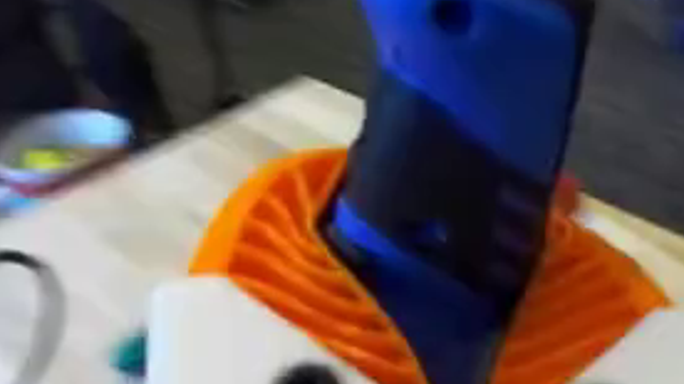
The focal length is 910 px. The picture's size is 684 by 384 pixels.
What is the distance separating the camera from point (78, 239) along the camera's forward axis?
0.948m

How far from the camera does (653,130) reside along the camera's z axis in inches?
110.00

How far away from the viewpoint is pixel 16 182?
42.17 inches

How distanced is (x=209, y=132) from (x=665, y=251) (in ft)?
1.866

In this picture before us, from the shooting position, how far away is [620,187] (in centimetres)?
256.1

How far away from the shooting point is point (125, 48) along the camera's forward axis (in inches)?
108.76

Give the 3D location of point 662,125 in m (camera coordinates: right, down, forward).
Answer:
(1.033, -0.215, 2.815)

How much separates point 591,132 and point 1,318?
2.285 meters

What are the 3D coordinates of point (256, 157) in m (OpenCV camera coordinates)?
(-0.094, -0.040, 1.042)

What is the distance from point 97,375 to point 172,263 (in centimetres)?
14.8

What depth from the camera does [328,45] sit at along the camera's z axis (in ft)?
12.208

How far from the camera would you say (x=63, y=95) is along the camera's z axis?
7.479ft

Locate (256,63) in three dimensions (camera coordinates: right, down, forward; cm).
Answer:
(-33.2, -51.6, 366.8)

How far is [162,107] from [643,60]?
169.2cm

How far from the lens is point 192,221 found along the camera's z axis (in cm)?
94.6

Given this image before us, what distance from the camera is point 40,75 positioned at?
2.238 meters
